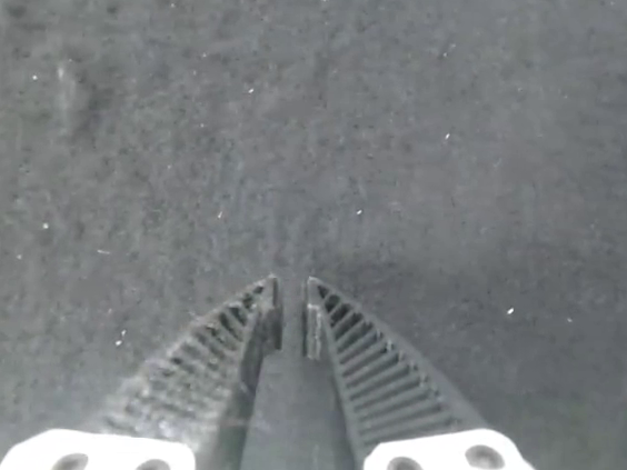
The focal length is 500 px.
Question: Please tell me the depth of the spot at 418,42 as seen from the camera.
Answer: 14.2 centimeters.

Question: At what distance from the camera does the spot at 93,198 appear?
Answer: 14.0 centimeters.

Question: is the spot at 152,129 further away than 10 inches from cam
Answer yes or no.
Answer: No.

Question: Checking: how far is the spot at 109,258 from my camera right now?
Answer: 13.8 centimeters.

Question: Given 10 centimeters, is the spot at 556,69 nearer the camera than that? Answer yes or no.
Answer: No.

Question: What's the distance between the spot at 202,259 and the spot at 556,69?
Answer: 11.1 centimeters.

